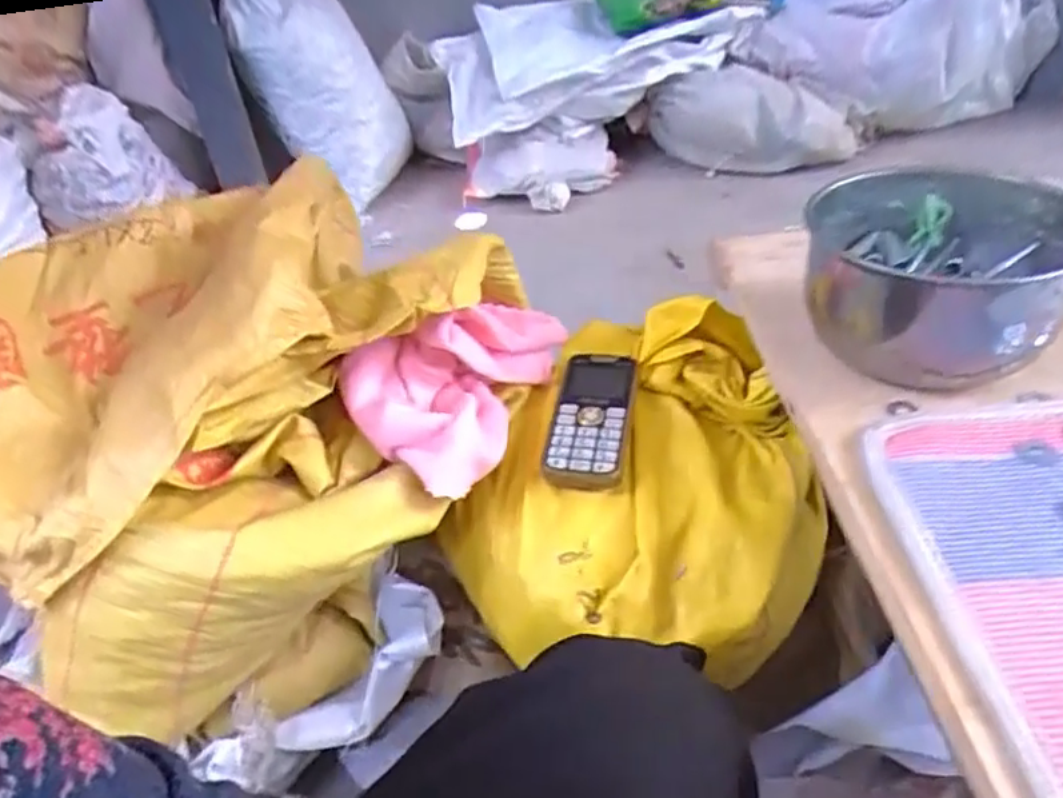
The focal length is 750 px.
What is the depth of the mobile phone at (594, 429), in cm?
55.8
